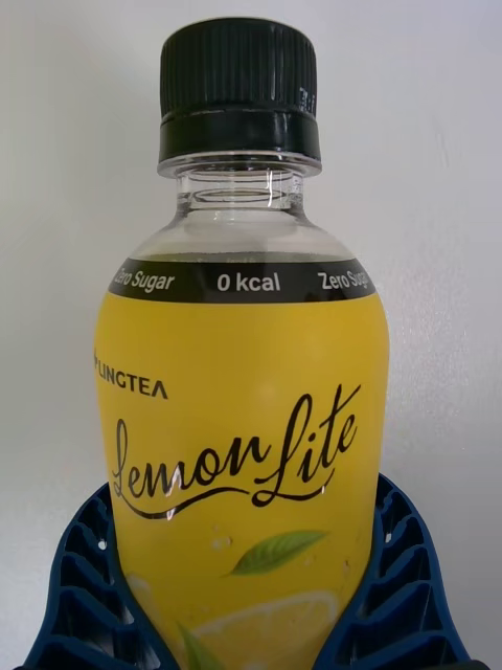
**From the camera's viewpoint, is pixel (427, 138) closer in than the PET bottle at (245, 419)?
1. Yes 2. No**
2

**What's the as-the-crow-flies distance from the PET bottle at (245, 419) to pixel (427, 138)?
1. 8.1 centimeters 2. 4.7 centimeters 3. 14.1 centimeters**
3

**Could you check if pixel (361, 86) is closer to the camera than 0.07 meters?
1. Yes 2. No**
2

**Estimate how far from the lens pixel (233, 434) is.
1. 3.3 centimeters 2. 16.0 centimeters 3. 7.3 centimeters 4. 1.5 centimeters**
3

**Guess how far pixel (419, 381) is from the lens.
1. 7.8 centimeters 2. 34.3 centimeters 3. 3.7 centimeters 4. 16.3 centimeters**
4

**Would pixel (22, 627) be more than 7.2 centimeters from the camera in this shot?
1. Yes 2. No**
1

